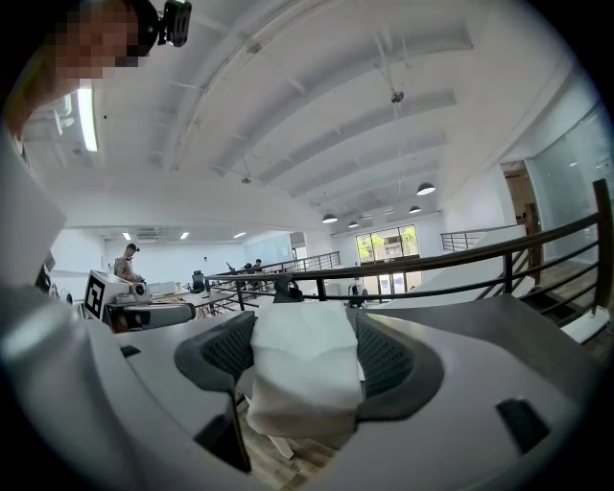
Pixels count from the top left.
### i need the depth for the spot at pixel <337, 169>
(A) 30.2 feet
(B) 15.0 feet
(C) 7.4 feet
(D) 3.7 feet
(B)

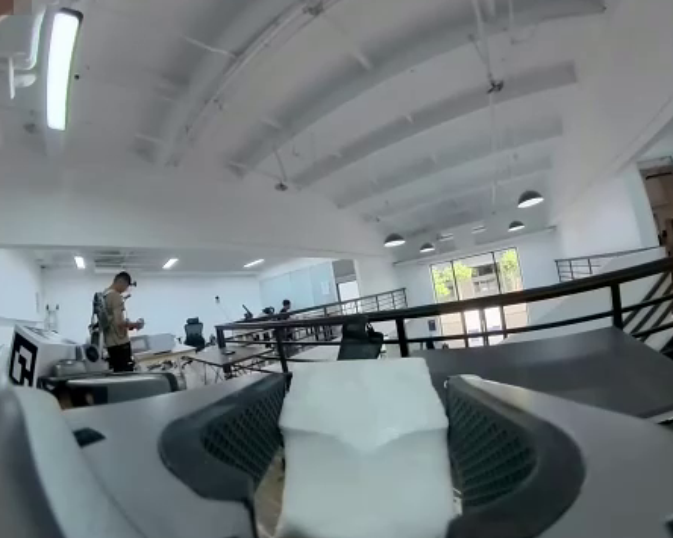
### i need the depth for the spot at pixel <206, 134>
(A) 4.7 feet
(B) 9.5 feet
(B)

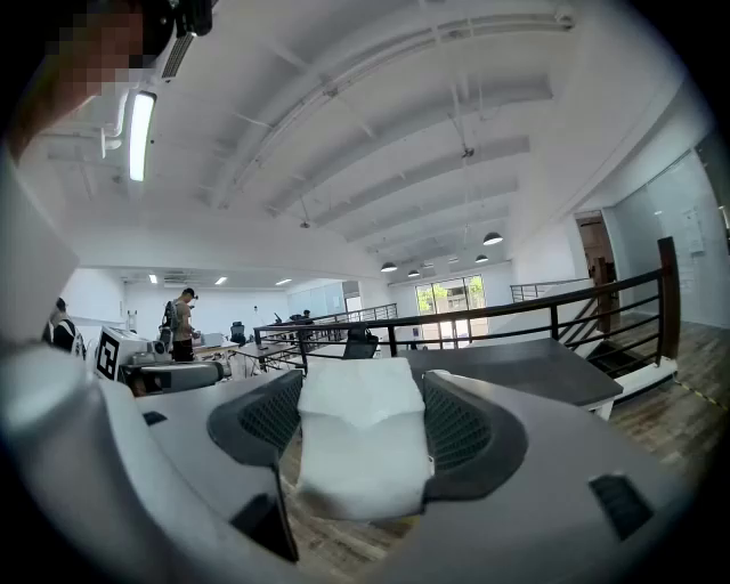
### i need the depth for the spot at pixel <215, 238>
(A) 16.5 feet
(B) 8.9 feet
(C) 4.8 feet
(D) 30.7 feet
(B)

